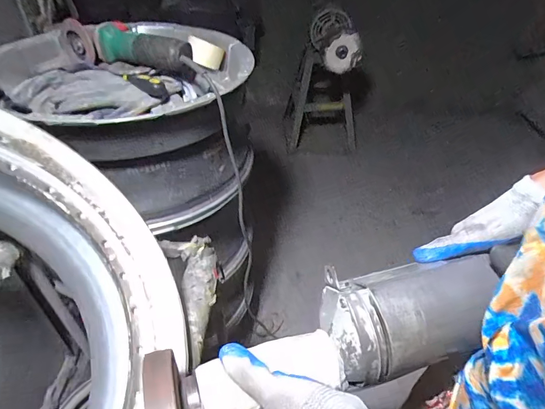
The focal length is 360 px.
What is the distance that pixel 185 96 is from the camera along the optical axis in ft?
2.326

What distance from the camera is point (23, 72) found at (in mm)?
813

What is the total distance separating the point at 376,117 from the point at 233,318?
1550mm

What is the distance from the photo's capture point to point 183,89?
2.309 ft

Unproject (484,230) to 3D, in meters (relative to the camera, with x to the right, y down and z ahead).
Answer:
(0.230, 0.028, 0.395)

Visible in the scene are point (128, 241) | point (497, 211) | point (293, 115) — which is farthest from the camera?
point (293, 115)

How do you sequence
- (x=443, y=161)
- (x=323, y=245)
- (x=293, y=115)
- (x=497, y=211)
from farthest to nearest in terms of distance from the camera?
1. (x=293, y=115)
2. (x=443, y=161)
3. (x=323, y=245)
4. (x=497, y=211)

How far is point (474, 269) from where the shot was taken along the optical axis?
1.280ft

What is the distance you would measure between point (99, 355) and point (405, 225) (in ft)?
5.762

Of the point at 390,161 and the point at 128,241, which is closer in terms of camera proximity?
the point at 128,241

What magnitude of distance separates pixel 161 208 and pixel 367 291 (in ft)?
1.560

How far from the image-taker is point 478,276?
38.4 centimetres

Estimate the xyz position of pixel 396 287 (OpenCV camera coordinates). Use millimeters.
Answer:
(126, 85, 369)

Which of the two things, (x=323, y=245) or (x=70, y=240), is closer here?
(x=70, y=240)

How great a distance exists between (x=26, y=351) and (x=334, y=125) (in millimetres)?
2023

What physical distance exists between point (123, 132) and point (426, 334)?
505mm

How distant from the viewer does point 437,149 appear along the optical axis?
210.1 cm

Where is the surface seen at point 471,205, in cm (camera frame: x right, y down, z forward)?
(110.5, 0.7, 202.0)

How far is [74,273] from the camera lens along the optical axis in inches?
20.95

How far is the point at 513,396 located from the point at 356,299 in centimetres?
13.9

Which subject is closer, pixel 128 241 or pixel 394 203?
pixel 128 241

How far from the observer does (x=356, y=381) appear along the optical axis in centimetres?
35.6

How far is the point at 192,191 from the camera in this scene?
736mm
